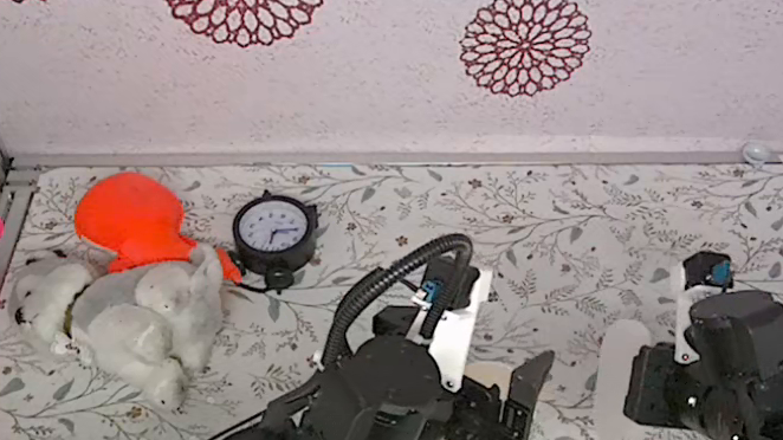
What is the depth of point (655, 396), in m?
0.72
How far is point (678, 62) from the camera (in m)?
1.17
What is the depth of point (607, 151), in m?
1.28
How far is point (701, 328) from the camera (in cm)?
62.6
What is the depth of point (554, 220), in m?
1.18
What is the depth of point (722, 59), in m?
1.17
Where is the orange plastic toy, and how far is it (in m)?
(137, 217), 1.081 m
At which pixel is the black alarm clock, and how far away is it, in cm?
(276, 234), 111.8 cm
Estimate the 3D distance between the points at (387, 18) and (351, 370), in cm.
69.0
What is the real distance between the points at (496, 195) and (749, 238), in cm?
33.6
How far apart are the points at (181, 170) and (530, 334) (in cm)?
53.3
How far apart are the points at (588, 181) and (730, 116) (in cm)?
22.5
